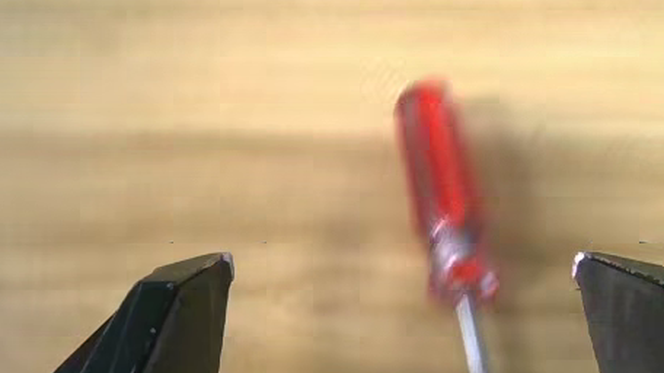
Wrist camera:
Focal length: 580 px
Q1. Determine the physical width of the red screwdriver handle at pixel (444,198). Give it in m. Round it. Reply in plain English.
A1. The red screwdriver handle at pixel (444,198) has a width of 0.02 metres.

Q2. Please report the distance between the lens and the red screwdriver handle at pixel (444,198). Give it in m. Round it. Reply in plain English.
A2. Along the camera's viewing axis, the red screwdriver handle at pixel (444,198) is 0.17 metres out.

